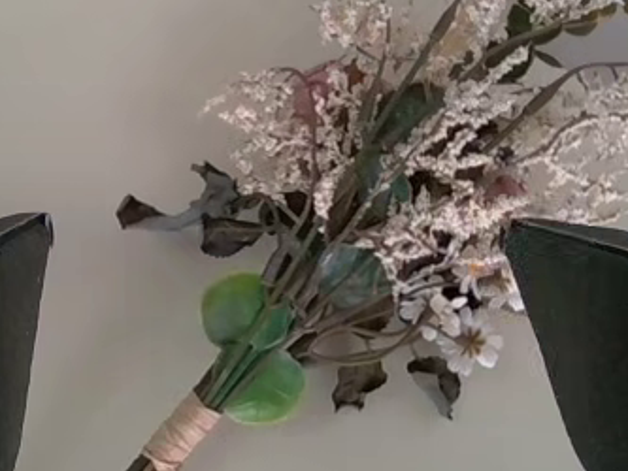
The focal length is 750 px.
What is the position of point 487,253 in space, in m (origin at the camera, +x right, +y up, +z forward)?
(0.050, -0.005, 0.226)

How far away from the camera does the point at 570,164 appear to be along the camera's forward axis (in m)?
0.22

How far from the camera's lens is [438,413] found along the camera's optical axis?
0.26 meters

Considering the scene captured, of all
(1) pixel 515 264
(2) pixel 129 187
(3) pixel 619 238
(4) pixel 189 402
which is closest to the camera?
(3) pixel 619 238

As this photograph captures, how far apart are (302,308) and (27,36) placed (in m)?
0.16

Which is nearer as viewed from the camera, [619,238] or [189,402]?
[619,238]

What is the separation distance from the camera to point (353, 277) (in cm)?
22.1

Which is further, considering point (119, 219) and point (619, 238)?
point (119, 219)

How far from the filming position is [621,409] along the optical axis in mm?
84

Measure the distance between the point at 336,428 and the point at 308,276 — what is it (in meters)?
0.06

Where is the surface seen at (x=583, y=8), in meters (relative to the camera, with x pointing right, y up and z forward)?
(0.085, 0.072, 0.241)

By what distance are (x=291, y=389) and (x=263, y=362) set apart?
12 millimetres

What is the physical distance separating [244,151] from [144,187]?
0.06m

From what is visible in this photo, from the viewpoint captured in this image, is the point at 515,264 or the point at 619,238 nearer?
the point at 619,238

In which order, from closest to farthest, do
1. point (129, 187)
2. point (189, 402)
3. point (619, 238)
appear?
point (619, 238) < point (189, 402) < point (129, 187)

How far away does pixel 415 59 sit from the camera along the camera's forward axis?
0.752ft

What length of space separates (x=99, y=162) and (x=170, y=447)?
10.8cm

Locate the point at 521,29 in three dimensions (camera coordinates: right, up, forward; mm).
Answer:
(64, 65, 236)

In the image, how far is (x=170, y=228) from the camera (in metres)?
0.24

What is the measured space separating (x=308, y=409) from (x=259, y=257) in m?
0.05

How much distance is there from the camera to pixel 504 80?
24.5 cm

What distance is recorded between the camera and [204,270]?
25.5 cm

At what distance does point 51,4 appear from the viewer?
0.29 m
